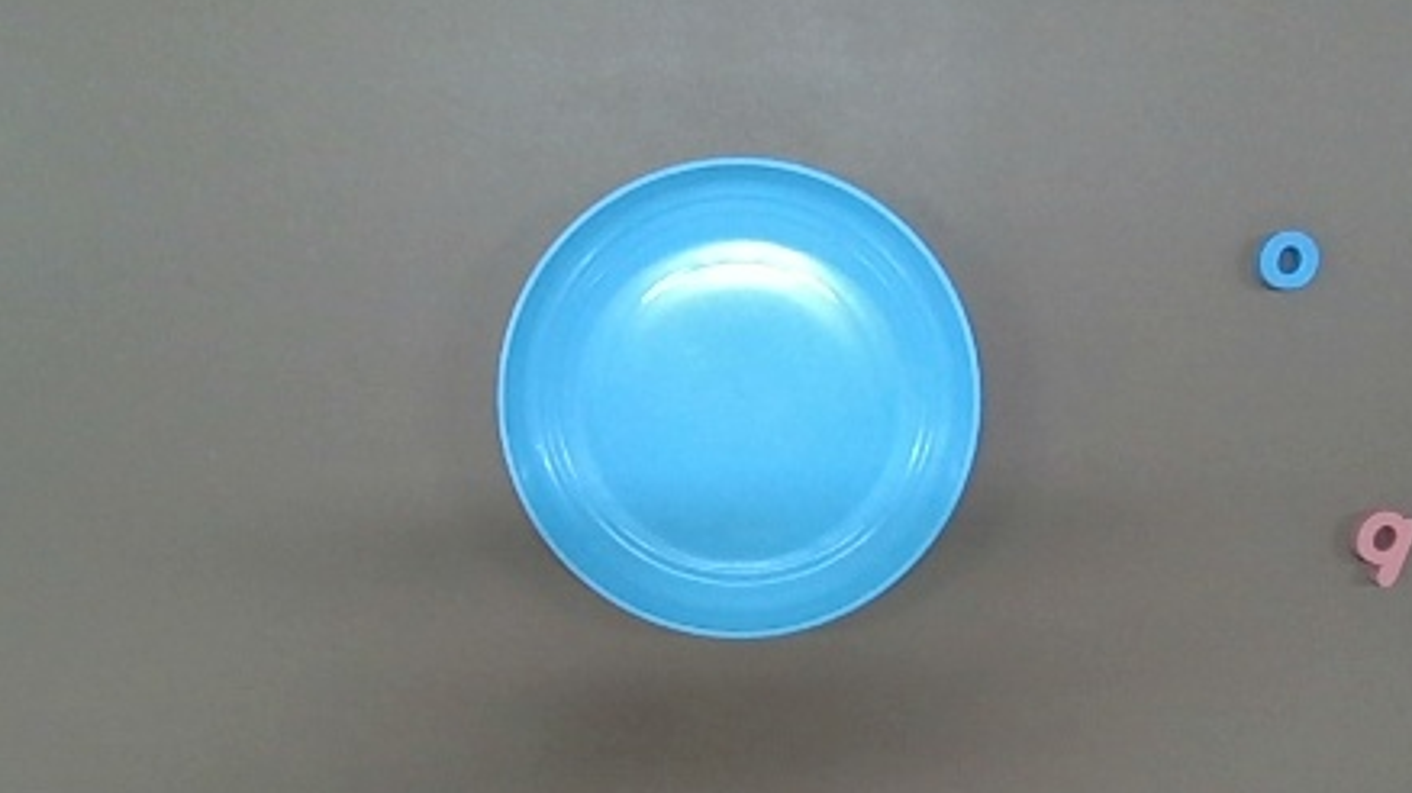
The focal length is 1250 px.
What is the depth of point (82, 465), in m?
0.533
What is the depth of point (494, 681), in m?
0.555
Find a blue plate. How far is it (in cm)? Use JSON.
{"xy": [739, 369], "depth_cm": 52.6}
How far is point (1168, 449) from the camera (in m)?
0.544
